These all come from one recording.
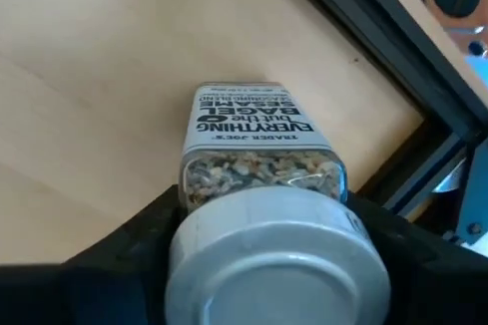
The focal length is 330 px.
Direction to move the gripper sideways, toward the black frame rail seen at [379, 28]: right.
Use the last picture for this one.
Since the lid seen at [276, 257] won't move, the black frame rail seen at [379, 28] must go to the left in the image to meet it.
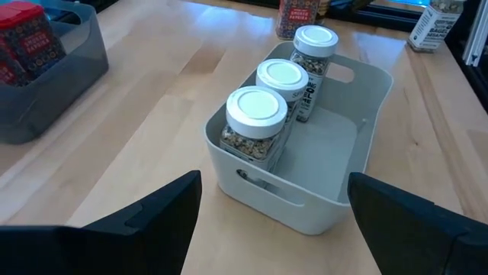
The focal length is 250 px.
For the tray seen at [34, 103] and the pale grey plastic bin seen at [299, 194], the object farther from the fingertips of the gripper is the tray.
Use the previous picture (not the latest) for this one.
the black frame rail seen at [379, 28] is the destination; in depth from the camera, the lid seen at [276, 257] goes farther
